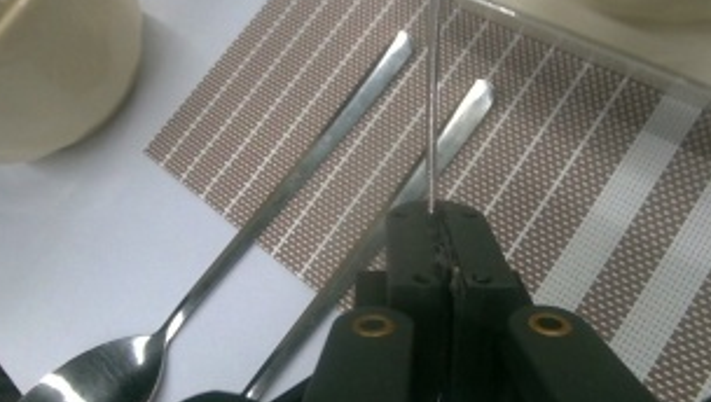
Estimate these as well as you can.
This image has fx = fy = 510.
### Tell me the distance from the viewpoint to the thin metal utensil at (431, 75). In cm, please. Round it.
17cm

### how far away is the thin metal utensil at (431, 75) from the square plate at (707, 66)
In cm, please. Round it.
8cm

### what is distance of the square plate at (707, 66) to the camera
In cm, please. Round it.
15cm

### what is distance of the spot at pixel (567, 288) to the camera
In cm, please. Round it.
14cm

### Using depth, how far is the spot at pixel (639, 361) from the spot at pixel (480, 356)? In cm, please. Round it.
7cm

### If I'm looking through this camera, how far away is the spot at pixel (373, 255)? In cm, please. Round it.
16cm

